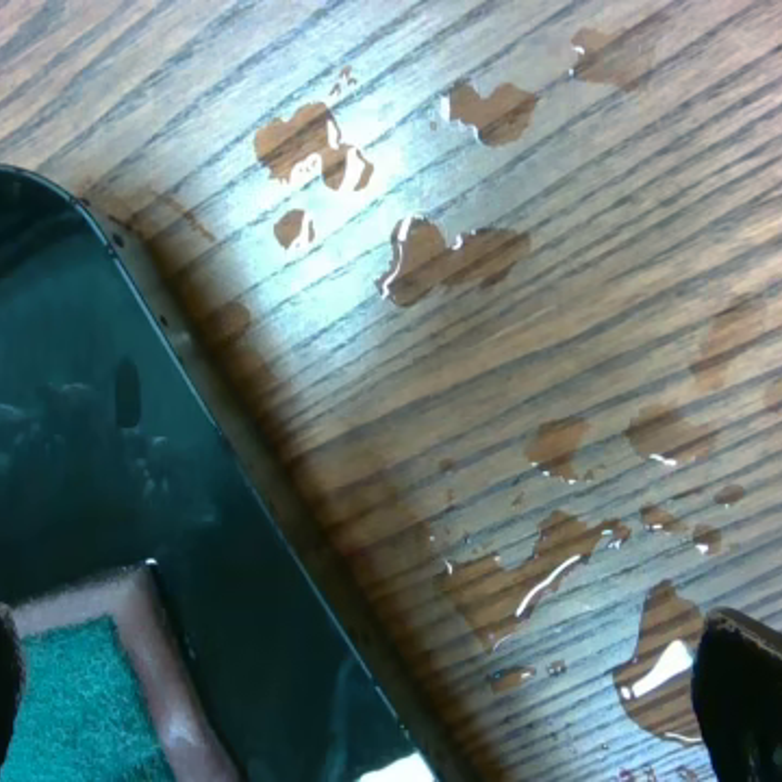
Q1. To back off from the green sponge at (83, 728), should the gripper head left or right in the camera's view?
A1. Right

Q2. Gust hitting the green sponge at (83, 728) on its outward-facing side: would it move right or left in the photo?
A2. Right

